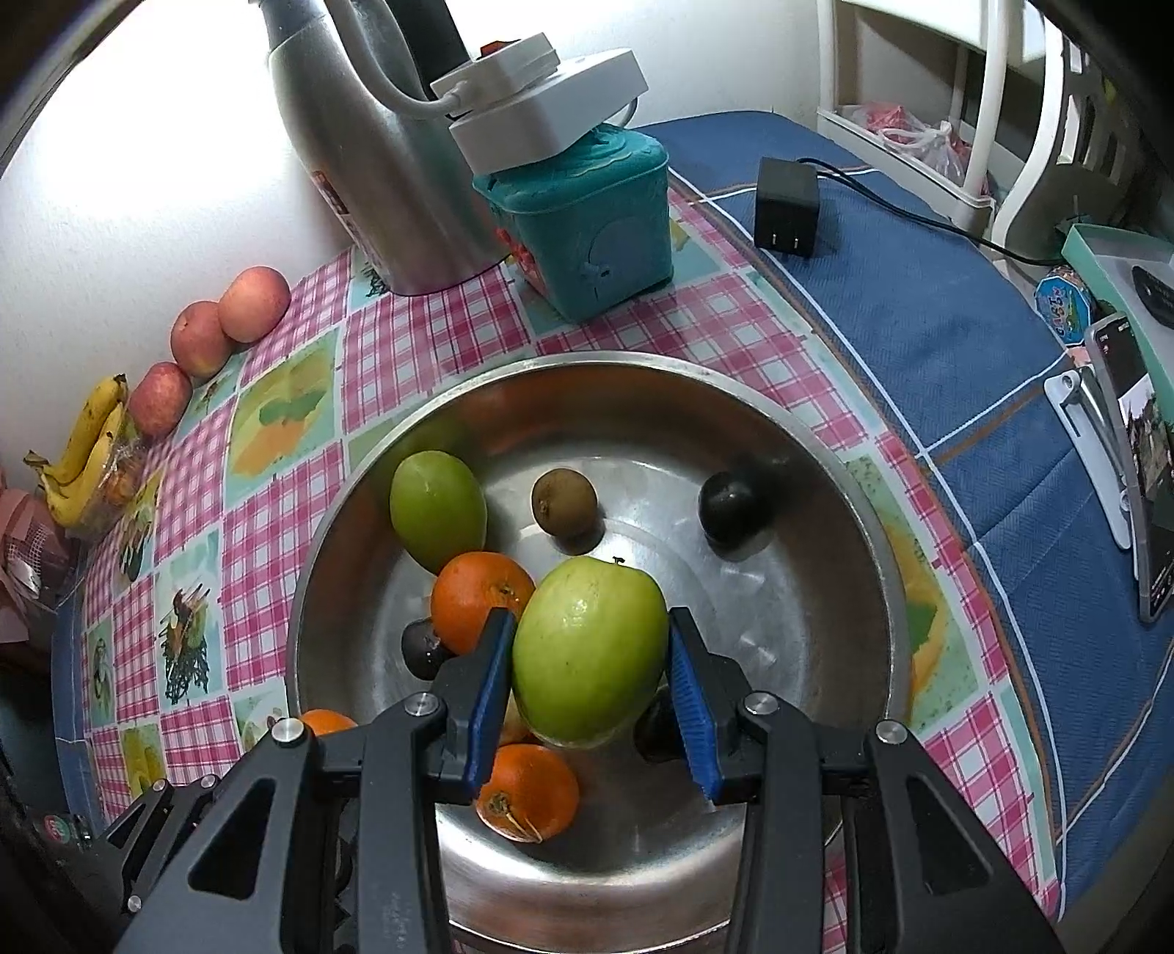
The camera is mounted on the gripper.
| width of the green apple located at x=593, y=630 in scene | 36 mm |
| the metal bowl depth | 146 mm |
| the black charger camera depth | 192 mm |
| the orange located at x=478, y=581 depth (from camera) | 146 mm |
